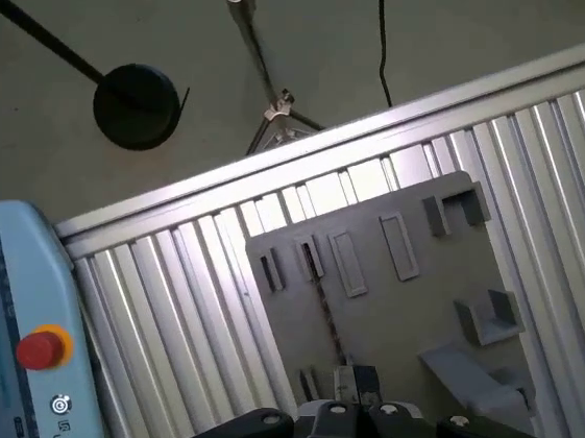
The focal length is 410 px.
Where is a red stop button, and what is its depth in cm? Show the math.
Pixel: (40, 350)
Opposite edges: (40, 332), (40, 369)
Apparent size = 369 - 332 = 37 px
Actual size ≈ 2.9 cm
Depth = focal length * actual size / apparent size = 410 * 2.9 / 37 = 32.1 cm
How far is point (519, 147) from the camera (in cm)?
37.0
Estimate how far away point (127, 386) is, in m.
0.368
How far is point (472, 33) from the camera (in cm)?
115.3
